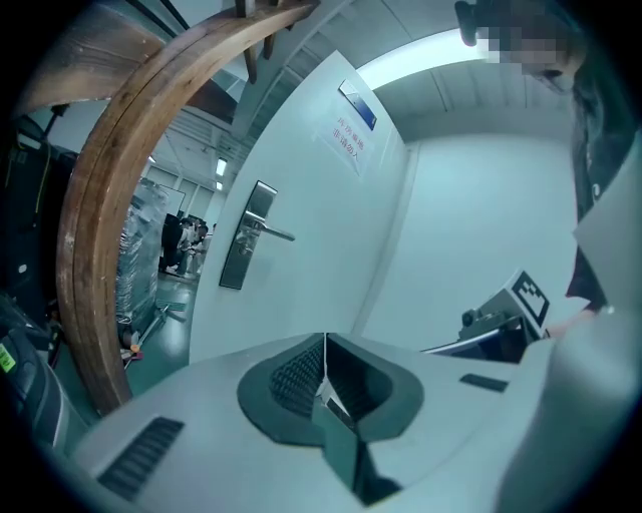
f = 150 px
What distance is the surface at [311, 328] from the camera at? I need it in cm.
69.3
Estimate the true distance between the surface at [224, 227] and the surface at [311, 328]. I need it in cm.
57.5
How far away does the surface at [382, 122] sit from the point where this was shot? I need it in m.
0.704
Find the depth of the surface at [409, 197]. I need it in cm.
91.5
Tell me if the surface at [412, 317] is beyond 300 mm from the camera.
Yes
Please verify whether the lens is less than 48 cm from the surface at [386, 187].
No
